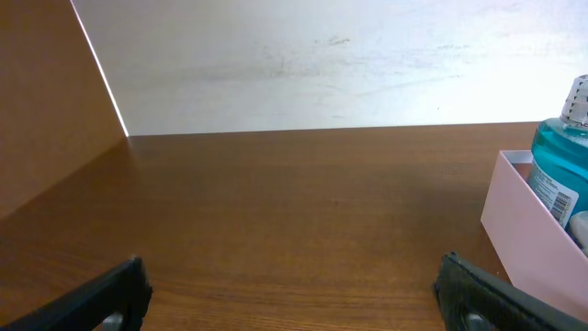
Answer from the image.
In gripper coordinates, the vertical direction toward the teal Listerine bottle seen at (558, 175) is down.
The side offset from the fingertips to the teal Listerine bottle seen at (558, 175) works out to 21.9 cm right.
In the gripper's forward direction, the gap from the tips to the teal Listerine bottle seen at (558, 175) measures 14.7 cm.
